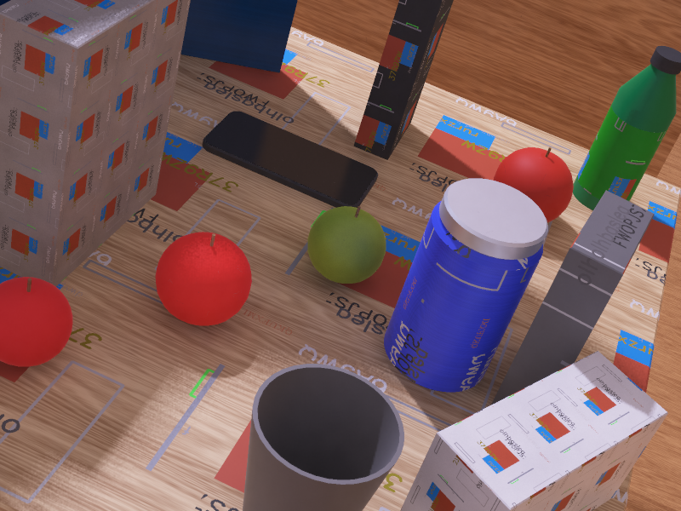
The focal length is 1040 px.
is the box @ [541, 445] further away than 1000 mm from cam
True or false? false
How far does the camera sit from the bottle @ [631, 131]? 1000 mm
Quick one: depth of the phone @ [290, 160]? 974 mm
